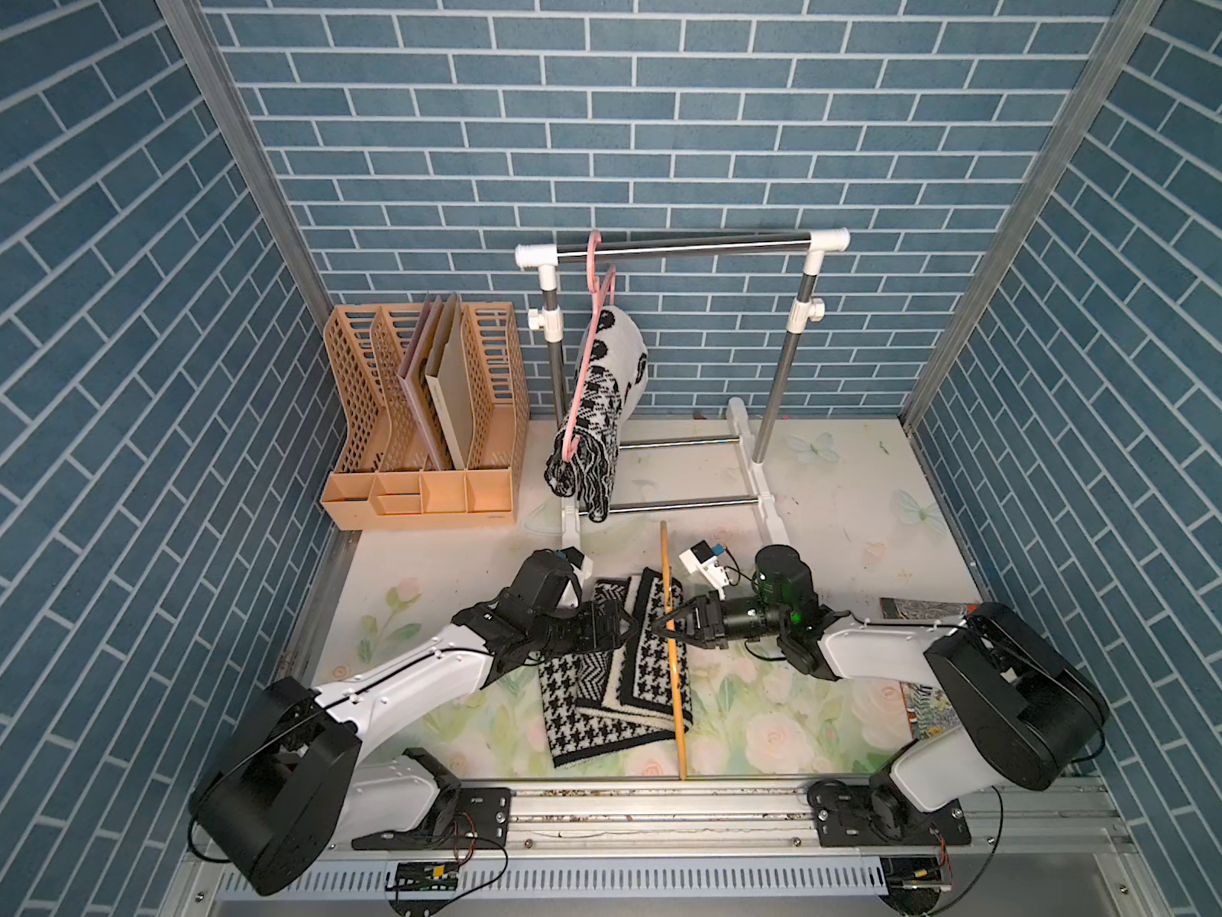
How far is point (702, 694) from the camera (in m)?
0.86
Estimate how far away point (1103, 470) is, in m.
0.78
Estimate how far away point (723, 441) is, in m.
1.17
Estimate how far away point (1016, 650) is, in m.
0.48
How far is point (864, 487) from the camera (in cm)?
112.8
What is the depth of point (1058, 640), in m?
0.85
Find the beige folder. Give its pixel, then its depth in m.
(449, 385), 0.894 m
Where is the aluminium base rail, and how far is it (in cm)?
(1027, 853), 74.4 cm
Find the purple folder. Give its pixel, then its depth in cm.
(422, 399), 91.9 cm
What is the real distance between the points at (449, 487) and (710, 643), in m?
0.55
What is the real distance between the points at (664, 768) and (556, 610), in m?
0.29
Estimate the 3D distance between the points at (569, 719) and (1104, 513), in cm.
80.2
